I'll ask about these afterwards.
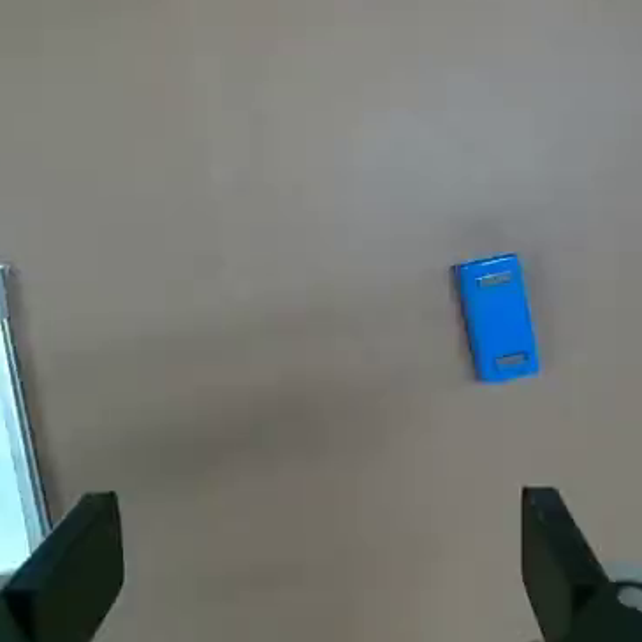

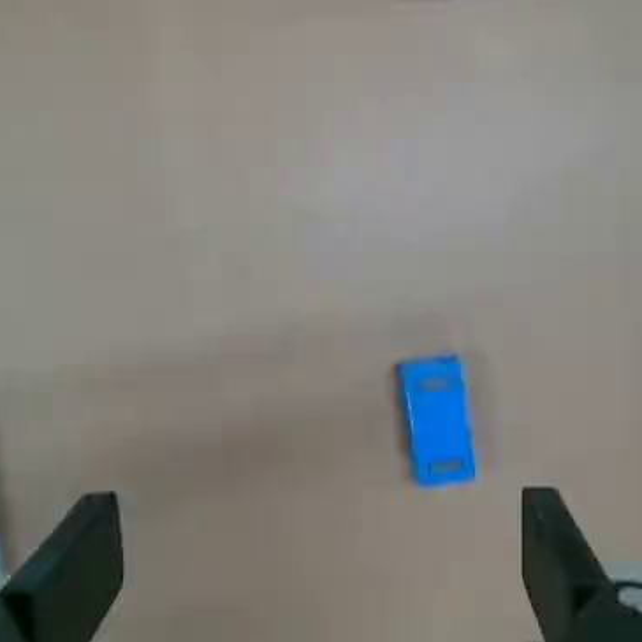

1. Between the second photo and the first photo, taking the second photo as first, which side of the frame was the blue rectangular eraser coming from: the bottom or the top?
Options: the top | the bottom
the bottom
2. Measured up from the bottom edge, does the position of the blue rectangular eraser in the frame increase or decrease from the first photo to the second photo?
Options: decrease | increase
decrease
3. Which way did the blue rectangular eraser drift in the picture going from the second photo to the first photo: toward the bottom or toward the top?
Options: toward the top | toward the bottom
toward the top
